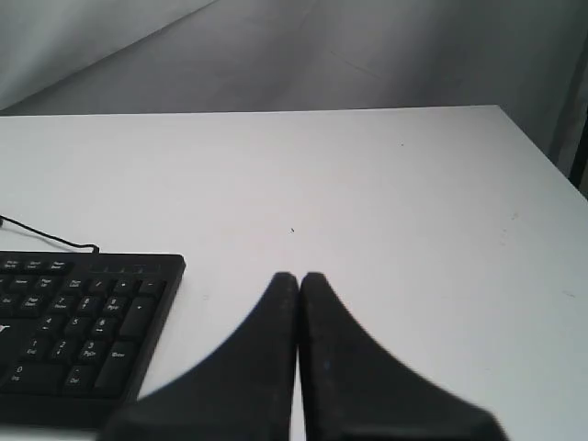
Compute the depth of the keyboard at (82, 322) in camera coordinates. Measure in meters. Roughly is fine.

0.32

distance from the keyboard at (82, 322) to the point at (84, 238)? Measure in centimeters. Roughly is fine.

13

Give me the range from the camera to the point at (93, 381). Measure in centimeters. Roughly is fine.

28

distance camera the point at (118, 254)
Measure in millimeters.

379

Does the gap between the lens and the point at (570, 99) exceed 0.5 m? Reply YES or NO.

YES

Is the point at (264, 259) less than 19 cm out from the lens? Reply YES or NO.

NO

